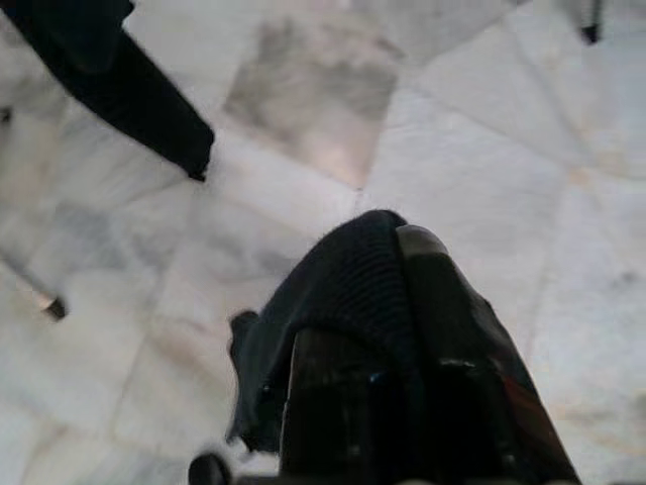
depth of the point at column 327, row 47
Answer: Close to 0.820 m.
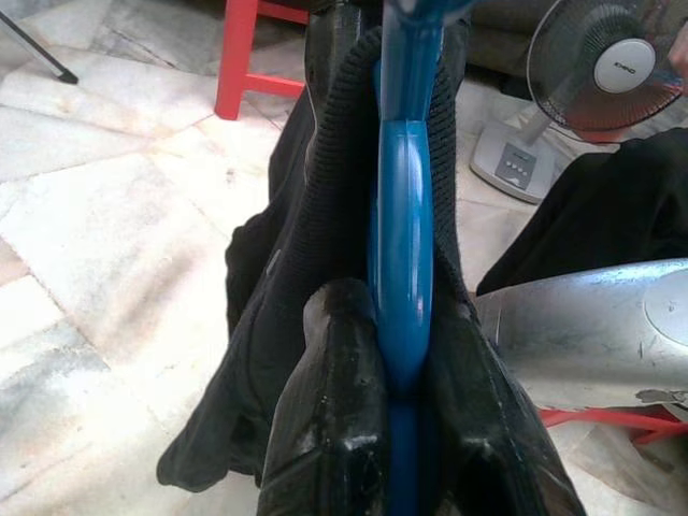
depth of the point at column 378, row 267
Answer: Close to 0.069 m.
